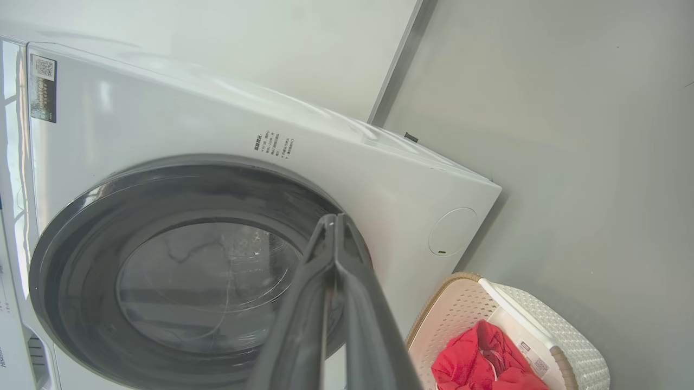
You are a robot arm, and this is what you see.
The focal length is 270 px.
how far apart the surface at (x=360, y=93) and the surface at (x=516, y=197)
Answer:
674 millimeters
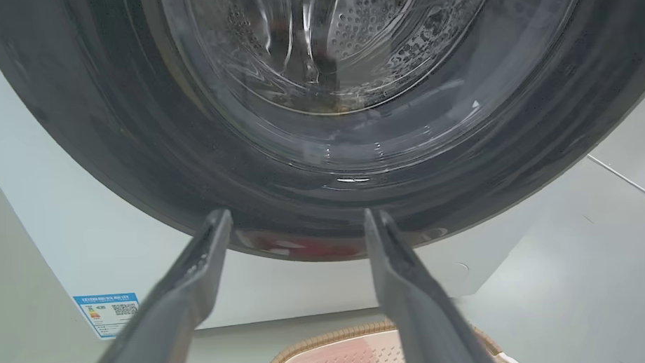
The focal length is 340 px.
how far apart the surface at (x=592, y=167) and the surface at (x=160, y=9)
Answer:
1370 millimeters
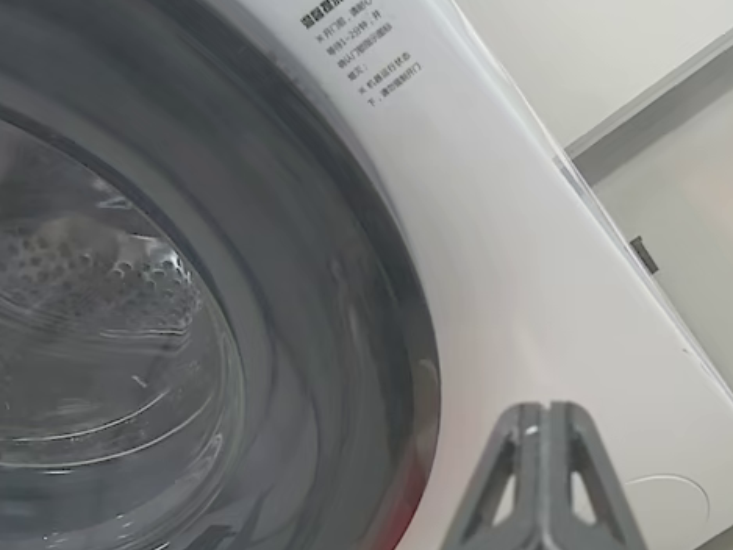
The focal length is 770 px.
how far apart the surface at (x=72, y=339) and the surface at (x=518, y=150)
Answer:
278 millimeters
